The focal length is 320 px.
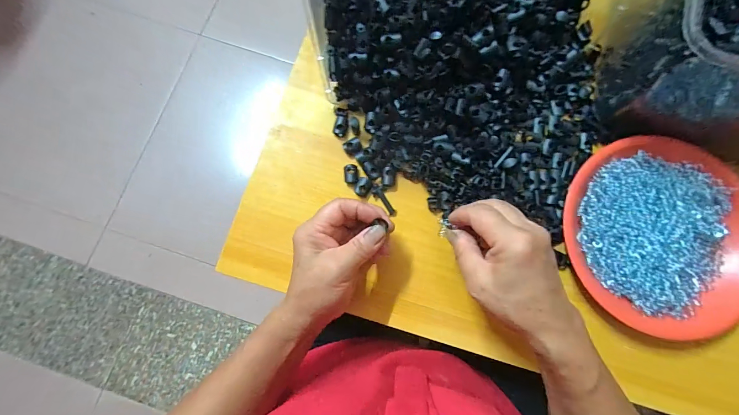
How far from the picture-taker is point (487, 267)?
24.1 cm

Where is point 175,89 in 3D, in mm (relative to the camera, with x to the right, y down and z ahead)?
(-571, -348, 941)

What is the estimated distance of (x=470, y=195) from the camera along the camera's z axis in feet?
1.07

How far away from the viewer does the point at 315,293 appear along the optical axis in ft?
0.83

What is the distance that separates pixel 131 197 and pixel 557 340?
103.1 cm

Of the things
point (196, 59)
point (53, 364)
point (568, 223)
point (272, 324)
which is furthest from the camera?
point (196, 59)

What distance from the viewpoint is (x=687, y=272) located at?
31.2 cm

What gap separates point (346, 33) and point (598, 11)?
32.0 centimetres

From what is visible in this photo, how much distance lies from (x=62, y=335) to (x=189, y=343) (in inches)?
12.20

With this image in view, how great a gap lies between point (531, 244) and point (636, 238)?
0.548 ft

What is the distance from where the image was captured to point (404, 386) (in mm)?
251

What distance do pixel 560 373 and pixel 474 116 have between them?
0.24 m

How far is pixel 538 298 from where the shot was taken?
22.2cm

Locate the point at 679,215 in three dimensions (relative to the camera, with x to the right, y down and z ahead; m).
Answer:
(0.300, 0.008, 0.309)

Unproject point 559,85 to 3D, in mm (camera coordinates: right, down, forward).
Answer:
(204, -131, 343)

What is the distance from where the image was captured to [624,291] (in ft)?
1.00

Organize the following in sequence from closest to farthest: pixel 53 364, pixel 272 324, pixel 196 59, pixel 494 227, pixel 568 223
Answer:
pixel 494 227
pixel 272 324
pixel 568 223
pixel 53 364
pixel 196 59

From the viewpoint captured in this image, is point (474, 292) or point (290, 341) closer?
point (474, 292)

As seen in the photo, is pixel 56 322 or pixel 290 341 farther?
pixel 56 322

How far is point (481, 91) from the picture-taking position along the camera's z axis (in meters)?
0.32

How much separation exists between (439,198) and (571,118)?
17.7 cm

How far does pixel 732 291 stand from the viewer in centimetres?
30.9

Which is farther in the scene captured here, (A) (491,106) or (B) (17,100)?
(B) (17,100)
